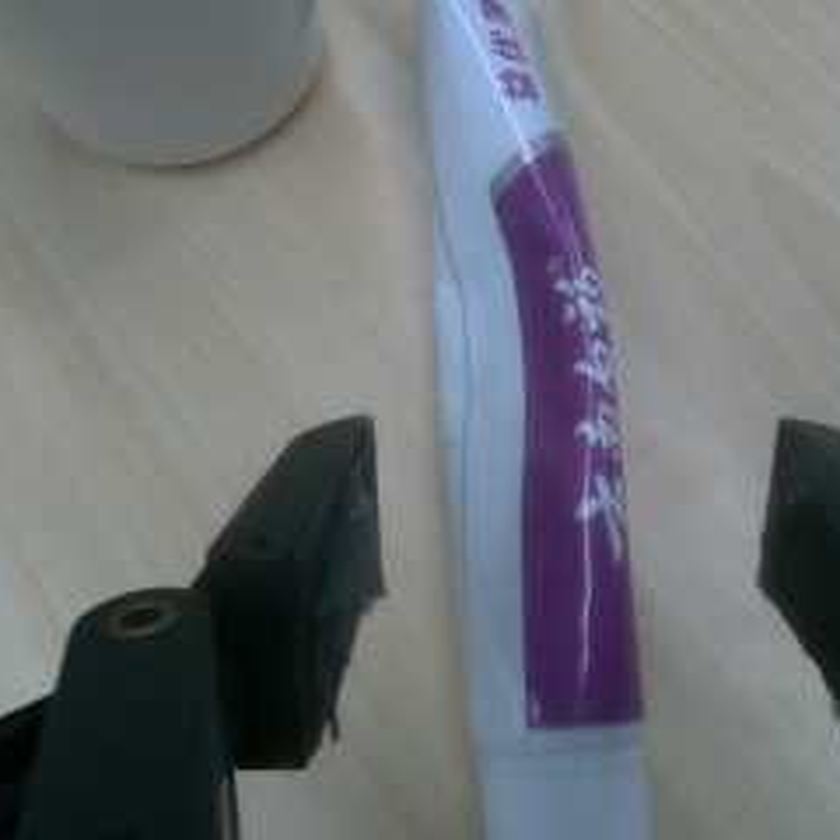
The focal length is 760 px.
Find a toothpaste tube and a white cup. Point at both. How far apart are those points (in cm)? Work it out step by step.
Toothpaste tube: at (533, 442), depth ≈ 13.3 cm
White cup: at (166, 78), depth ≈ 15.6 cm
Offset across the image ≈ 10.5 cm
Depth offset = 15.6 - 13.3 = 2.3 cm
Total distance = sqrt(offset across the image^2 + depth offset^2) = sqrt(10.5^2 + 2.3^2) = 10.7 cm
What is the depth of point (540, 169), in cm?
14.7
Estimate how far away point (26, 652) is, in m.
0.15
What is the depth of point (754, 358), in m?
0.17
